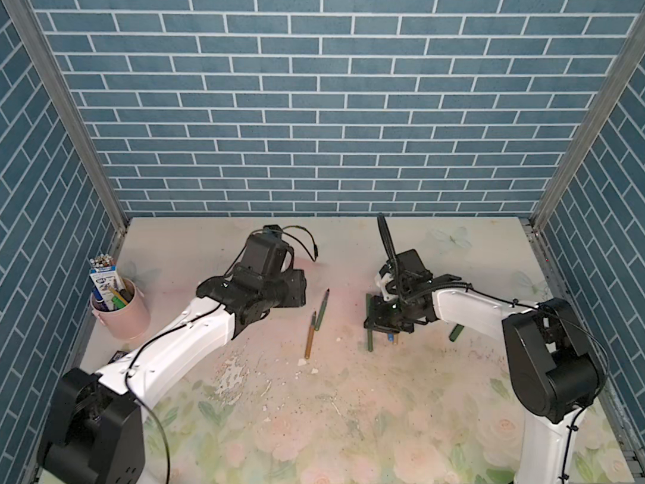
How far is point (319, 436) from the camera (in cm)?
86.6
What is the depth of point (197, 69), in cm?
93.3
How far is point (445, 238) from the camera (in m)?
1.21
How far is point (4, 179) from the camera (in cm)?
79.9
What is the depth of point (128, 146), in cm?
108.3
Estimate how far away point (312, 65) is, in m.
0.92
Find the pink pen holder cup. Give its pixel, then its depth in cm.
(129, 321), 95.1 cm
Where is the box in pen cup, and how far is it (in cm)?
(107, 284), 89.1 cm
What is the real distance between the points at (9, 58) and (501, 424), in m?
1.18
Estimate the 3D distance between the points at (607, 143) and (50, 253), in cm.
126.2
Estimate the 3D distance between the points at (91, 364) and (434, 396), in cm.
74.6
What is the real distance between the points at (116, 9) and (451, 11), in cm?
64.5
